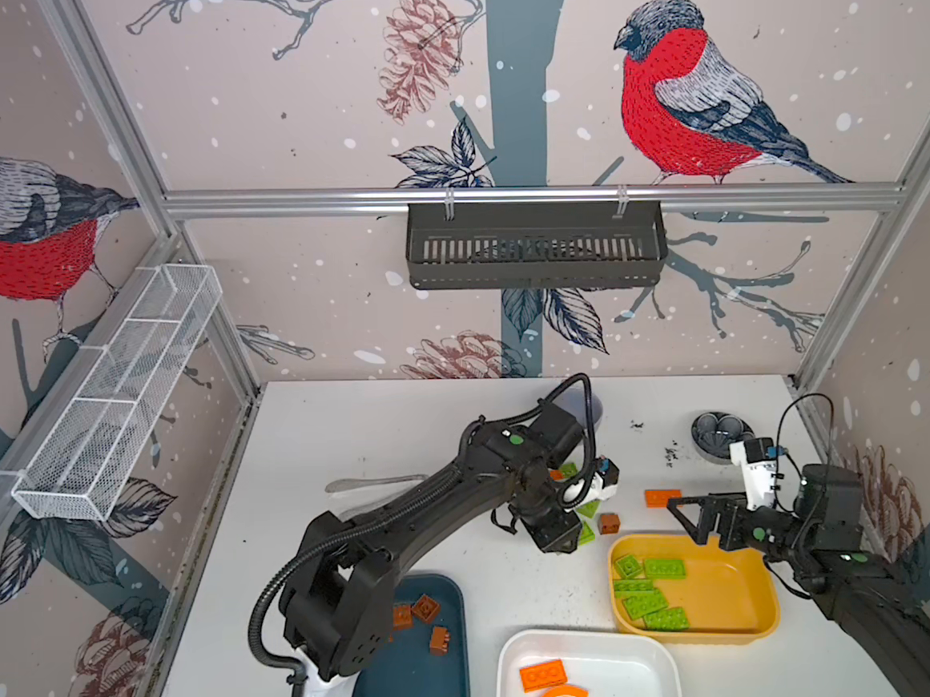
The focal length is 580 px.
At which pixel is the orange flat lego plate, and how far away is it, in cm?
(549, 672), 84.9 cm
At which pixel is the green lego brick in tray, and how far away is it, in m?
(641, 603), 0.908 m
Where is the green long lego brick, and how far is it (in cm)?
(675, 617), 89.8 cm
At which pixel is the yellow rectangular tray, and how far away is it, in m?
(726, 595), 0.932 m
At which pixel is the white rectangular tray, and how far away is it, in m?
(570, 694), 0.827 m
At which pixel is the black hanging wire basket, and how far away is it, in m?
(470, 247), 1.104 m
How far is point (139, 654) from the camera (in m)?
0.910
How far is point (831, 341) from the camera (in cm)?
119.5
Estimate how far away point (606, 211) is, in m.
0.963
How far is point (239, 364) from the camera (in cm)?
122.9
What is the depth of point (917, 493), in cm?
95.2
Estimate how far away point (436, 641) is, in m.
0.857
